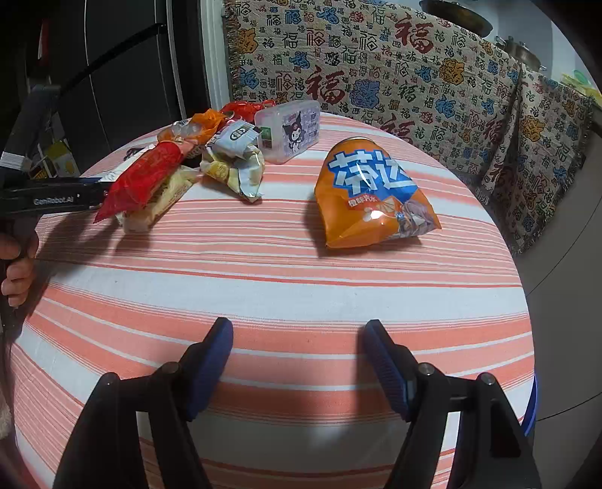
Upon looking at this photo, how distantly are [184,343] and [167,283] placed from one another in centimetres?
4.5

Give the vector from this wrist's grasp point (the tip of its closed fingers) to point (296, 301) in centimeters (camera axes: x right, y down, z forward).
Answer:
(-0.2, -1.2, 0.1)

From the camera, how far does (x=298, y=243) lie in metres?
0.158

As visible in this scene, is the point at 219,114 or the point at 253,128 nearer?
the point at 253,128

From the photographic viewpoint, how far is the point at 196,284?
0.137m

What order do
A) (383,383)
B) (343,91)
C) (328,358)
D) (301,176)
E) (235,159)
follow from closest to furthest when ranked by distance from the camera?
(383,383)
(328,358)
(235,159)
(301,176)
(343,91)

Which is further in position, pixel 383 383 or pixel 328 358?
pixel 328 358

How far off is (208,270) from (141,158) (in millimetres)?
115

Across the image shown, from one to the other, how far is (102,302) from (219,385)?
0.111 metres

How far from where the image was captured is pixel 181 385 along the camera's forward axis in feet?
0.217

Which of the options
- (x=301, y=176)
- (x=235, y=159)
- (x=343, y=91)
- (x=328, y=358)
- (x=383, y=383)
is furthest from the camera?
(x=343, y=91)

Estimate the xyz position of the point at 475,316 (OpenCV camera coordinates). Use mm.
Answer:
(122, 40, 121)

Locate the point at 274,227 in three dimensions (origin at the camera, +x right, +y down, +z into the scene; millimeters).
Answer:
(-18, -22, 168)

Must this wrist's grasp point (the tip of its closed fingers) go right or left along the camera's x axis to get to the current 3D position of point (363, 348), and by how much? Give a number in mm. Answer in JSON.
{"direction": "right", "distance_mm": 34}

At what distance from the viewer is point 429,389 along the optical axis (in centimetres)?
6.1

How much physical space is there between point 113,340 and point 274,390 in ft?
0.358

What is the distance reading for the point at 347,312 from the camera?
0.126 metres

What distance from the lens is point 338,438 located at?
84 mm

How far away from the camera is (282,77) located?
507 mm

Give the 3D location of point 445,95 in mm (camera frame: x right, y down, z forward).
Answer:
(432, -477, 445)

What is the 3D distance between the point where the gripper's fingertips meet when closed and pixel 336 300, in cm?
2.4

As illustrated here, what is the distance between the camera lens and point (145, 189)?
5.53 inches

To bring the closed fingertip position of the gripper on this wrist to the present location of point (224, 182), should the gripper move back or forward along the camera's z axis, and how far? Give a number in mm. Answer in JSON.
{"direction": "forward", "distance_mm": 53}

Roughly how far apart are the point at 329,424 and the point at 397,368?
0.046 m

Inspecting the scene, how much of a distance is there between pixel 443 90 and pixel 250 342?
0.765m

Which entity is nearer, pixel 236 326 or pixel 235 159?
pixel 236 326

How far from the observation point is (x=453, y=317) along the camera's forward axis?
12.1 cm
